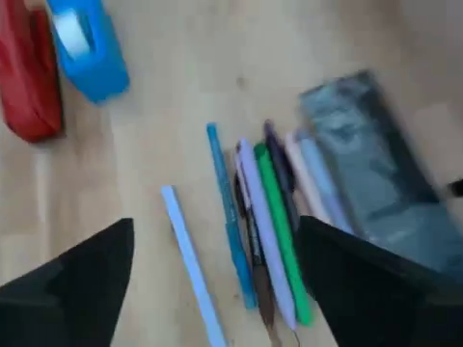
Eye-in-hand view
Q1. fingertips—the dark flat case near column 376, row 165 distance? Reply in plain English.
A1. Around 6.8 in, I'd say.

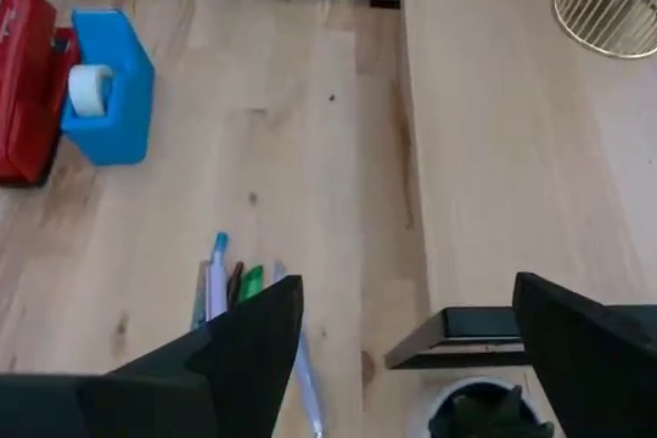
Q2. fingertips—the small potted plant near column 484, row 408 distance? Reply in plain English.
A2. Around 6.0 in, I'd say.

